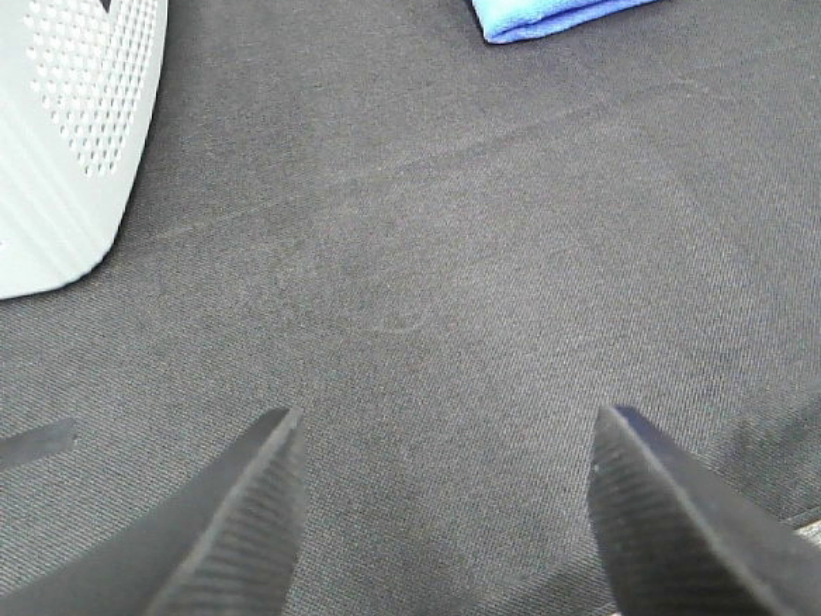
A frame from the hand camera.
The displacement from the fingertips to the basket at x=69, y=123 in the end-effector frame is 0.186 m to the left, 0.019 m up and 0.258 m forward.
From the hand's current position, the towel at x=570, y=0 is to the right.
Depth-wise, along the approach, the towel at x=570, y=0 lies in front of the fingers by 0.429 m.
In the wrist camera image, the vertical offset of the towel at x=570, y=0 from the gripper's pointing line is 0.078 m up.
